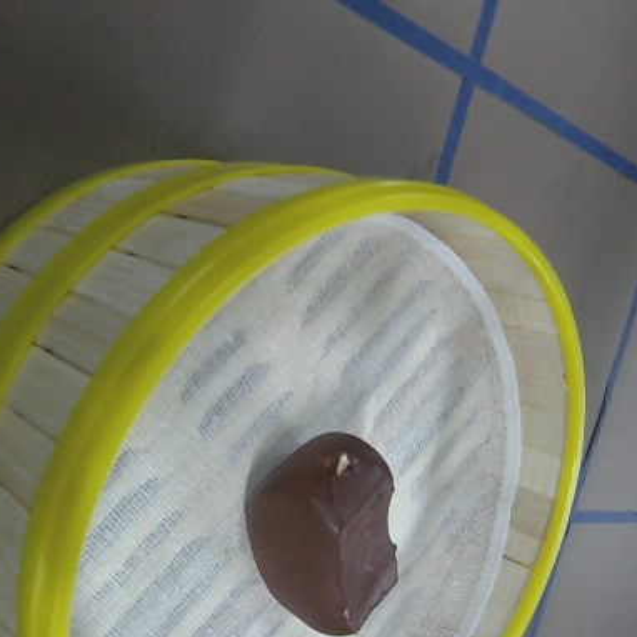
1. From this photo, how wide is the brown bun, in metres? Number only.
0.046
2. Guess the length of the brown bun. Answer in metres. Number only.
0.066
